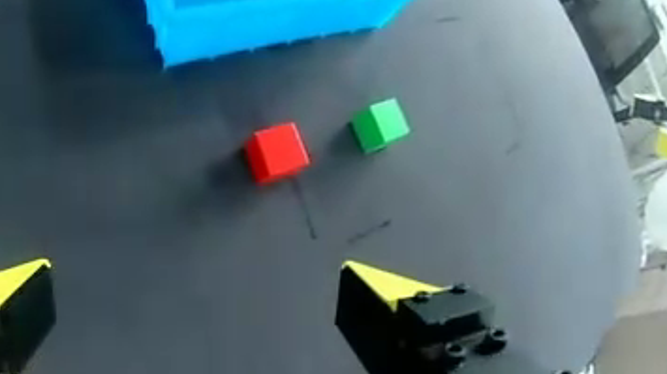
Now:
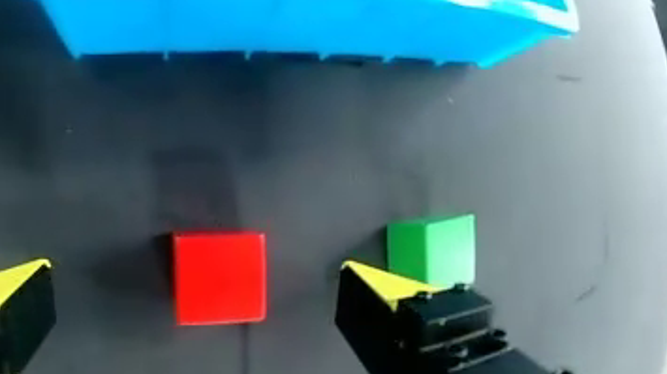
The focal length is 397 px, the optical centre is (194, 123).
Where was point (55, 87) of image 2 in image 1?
[155, 88]
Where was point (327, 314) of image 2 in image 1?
[338, 173]
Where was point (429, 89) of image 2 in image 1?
[353, 47]
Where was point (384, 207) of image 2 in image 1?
[346, 112]
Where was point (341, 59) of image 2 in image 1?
[299, 42]
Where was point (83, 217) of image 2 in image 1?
[195, 151]
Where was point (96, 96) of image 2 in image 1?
[181, 88]
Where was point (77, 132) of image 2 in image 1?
[177, 108]
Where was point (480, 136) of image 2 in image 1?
[390, 65]
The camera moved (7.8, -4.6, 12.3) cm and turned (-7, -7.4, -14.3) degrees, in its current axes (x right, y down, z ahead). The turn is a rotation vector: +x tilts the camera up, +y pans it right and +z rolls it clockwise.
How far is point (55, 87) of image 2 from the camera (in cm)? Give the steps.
Same point in image 1: (155, 88)
Lens distortion: too large to triangulate
Estimated depth ≈ 15.8 cm
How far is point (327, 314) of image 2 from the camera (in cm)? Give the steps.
Same point in image 1: (338, 173)
Lens distortion: too large to triangulate
Estimated depth ≈ 14.6 cm
